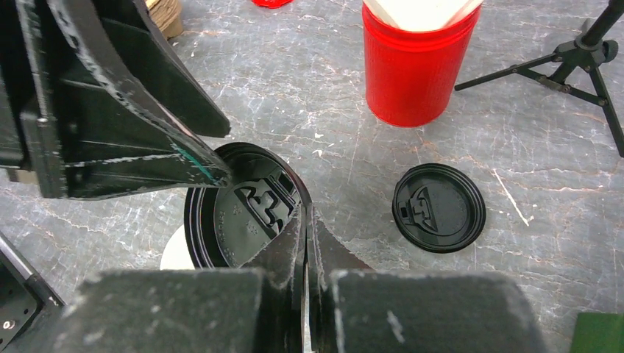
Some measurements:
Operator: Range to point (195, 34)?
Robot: The camera is 20.9 inches from point (195, 34).
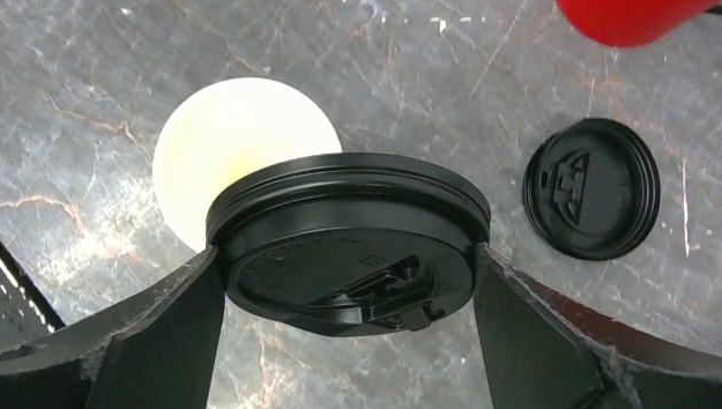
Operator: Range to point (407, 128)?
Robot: The camera is 13.8 inches from point (407, 128).
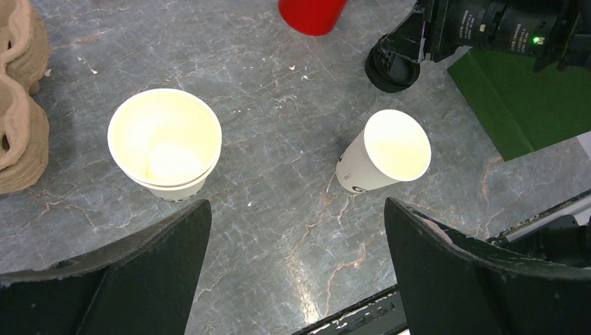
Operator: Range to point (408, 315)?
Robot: The camera is 4.6 inches from point (408, 315).
